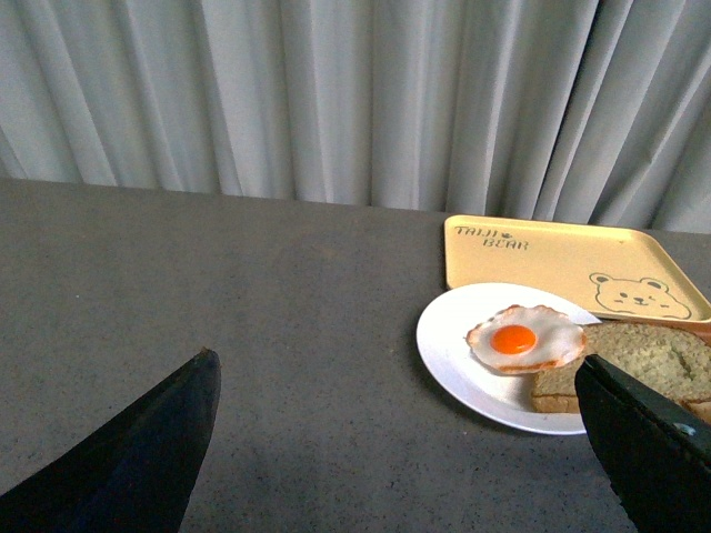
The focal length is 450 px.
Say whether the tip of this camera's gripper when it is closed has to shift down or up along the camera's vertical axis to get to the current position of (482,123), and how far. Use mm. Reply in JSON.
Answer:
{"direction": "up", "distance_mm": 230}

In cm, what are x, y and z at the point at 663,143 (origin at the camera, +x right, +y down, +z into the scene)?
(42.8, -17.9, 60.8)

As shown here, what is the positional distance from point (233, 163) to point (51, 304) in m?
0.35

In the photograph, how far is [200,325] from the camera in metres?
0.49

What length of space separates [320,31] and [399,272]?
1.148 ft

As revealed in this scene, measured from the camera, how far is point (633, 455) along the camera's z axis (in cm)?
8.1

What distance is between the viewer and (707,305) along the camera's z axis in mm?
520

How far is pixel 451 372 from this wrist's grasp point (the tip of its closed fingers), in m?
0.32

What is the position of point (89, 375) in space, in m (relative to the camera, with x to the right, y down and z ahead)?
(-0.255, 0.099, 0.423)

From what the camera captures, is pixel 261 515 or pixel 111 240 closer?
pixel 261 515

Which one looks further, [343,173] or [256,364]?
[343,173]

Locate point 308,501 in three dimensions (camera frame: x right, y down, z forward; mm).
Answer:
(-34, 166, 320)

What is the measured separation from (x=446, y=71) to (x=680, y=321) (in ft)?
1.44

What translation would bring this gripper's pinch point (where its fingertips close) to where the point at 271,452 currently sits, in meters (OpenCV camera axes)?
(-0.076, 0.123, 0.252)

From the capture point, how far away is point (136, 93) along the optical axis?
712mm

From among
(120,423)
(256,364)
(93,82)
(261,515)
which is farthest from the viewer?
(93,82)

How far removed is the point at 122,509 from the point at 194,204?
765 millimetres

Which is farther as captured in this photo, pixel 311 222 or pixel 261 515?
pixel 311 222

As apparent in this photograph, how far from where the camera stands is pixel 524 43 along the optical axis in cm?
57.4

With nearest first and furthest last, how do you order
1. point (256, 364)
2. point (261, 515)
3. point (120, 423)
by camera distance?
point (120, 423) < point (261, 515) < point (256, 364)

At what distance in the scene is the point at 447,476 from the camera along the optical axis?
337mm

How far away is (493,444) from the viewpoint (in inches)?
14.26

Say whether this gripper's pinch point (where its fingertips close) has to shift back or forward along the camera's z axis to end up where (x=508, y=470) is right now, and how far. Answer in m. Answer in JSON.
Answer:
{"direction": "forward", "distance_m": 0.240}

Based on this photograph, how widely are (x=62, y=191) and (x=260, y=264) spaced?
488 mm

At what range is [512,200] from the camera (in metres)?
0.70

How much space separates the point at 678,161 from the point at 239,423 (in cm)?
69.8

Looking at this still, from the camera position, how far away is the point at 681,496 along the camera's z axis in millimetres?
71
